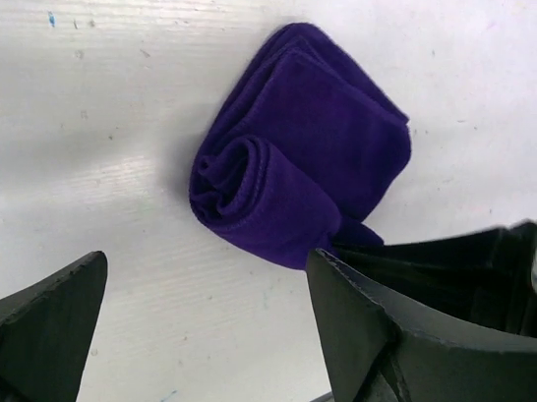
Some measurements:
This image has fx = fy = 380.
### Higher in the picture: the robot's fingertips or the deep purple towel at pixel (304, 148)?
The deep purple towel at pixel (304, 148).

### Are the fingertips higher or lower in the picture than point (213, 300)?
Higher.

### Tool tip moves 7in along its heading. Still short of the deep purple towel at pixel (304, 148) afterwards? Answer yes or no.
No.

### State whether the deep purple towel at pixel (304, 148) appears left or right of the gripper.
Right.

